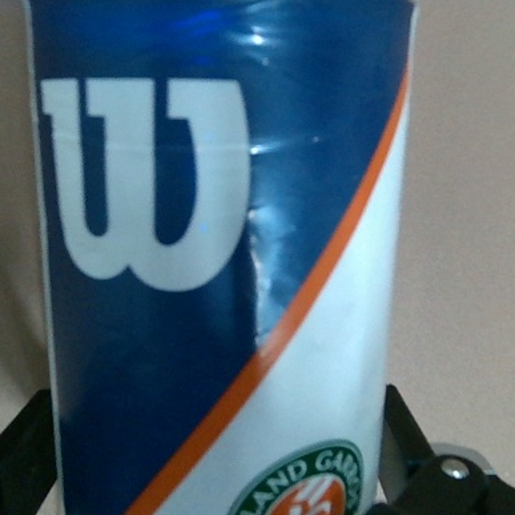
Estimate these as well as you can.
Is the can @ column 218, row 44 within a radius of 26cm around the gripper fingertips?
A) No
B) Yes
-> B)
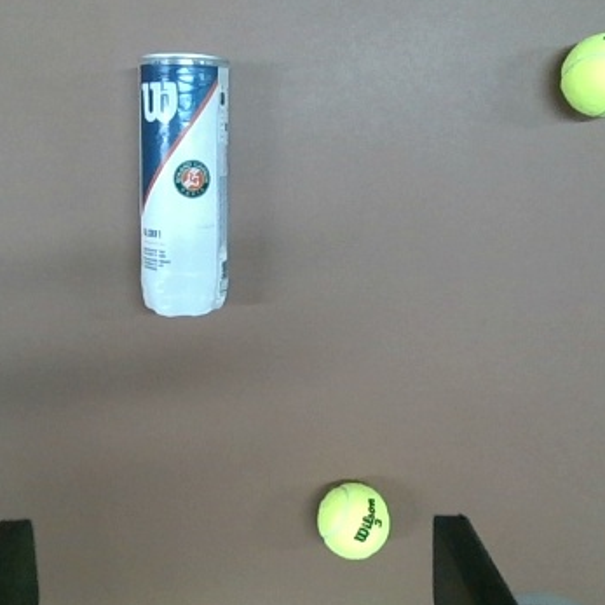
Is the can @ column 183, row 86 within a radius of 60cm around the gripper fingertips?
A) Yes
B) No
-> A)
